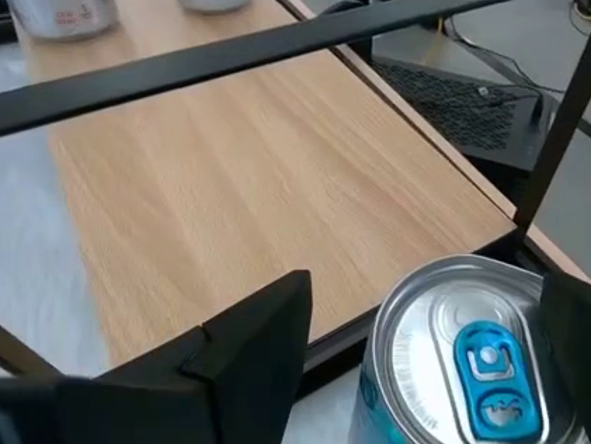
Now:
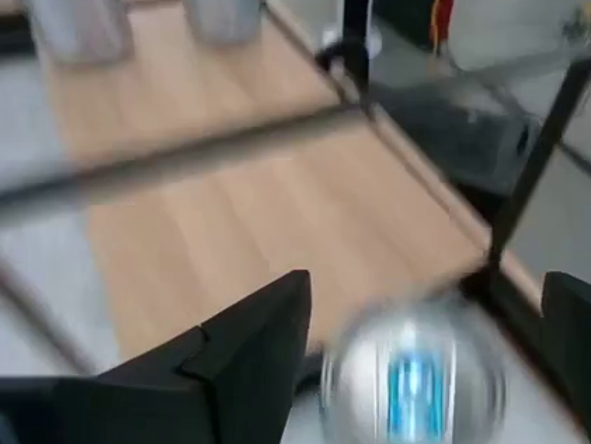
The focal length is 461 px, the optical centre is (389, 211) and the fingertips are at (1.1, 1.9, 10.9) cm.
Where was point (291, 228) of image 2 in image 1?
[297, 211]
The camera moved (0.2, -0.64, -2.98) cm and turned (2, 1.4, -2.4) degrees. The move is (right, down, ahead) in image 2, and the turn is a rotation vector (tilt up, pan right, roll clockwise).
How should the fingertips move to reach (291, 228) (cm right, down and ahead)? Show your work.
In image 1: (297, 211)
Lens distortion: small
Corrected for the turn = (297, 211) rotated by (-2, -1.4, 2.4) degrees = (285, 223)
Shift in x = 285 - 291 = -6 px, too small to triangulate
Depth ≈ 27.3 cm
Right of the camera = (x - centre x) · depth / focal length = (291 - 389) · 27.3 / 461 = -5.8 cm
Down from the camera = (y - centre y) · depth / focal length = (228 - 211) · 27.3 / 461 = 1.0 cm
From the fingertips = (right, down, depth) - fingertips = (-5.8, 1.0, 27.3) - (1.1, 1.9, 10.9) = (-6.9, -0.9, 16.4) cm
Is that point where the fingertips would close? no
